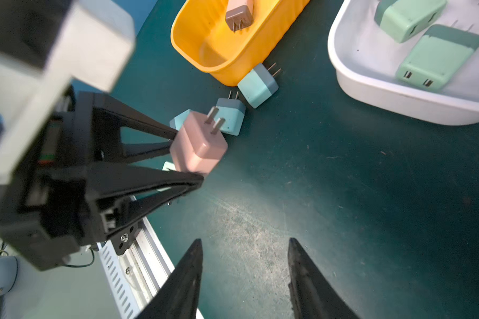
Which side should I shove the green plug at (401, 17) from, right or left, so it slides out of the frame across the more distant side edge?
right
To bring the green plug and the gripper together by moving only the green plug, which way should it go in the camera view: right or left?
left
